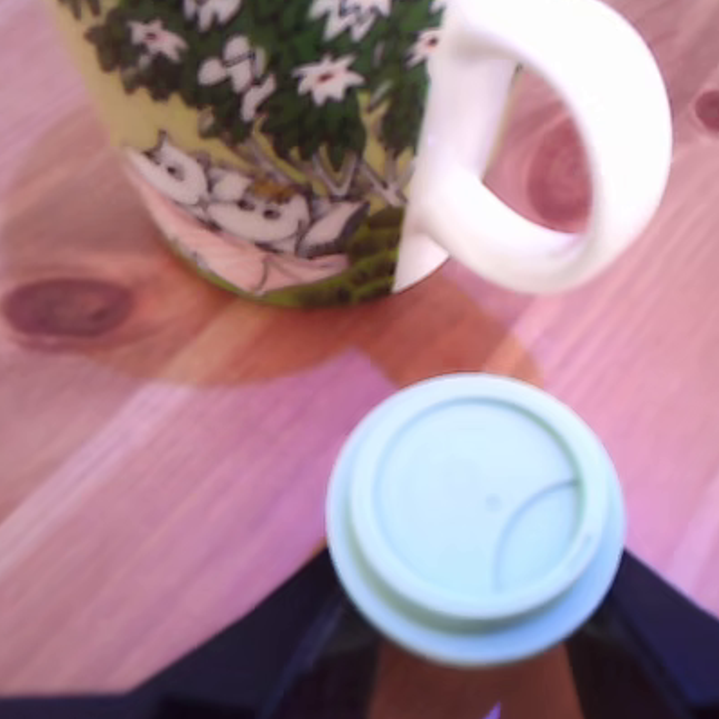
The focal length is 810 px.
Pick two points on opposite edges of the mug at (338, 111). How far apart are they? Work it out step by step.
Physical size ≈ 8.1 cm
Edge pixels: (100, 111), (667, 111)
Apparent size = 667 − 100 = 567 px
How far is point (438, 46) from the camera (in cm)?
10.3
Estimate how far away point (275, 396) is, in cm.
14.7
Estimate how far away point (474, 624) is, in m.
0.09
